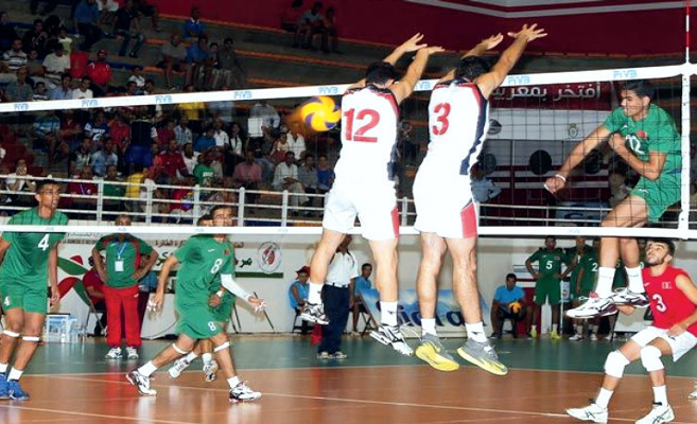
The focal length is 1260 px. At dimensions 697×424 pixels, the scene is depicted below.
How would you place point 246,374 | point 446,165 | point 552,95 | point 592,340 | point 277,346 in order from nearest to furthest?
1. point 446,165
2. point 246,374
3. point 277,346
4. point 592,340
5. point 552,95

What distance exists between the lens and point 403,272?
2856 cm

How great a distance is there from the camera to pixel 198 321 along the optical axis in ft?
49.6

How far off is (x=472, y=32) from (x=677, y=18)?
21.4 feet

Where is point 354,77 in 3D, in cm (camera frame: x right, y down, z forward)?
(18, -383, 3600)

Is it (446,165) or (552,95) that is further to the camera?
(552,95)

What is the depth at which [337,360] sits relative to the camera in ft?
70.1

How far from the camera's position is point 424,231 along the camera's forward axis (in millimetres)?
11141

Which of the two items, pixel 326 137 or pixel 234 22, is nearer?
pixel 326 137

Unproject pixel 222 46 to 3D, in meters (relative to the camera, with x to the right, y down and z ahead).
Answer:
(-3.26, -4.29, 32.56)

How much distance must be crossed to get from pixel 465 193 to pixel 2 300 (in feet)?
21.1

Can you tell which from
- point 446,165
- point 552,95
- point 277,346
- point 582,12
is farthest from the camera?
point 582,12

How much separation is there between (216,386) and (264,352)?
19.2 ft

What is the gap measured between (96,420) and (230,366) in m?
2.50

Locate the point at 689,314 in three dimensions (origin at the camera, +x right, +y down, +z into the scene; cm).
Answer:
(356, 107, 1318)

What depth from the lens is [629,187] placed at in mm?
24609

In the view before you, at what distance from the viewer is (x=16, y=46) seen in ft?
92.1

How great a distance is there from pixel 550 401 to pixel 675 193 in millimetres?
4120

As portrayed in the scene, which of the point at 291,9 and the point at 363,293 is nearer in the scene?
the point at 363,293

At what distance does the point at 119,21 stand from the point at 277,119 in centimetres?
796

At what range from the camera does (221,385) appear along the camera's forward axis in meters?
17.0

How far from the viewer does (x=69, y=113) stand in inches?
1003

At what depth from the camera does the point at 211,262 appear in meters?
15.7
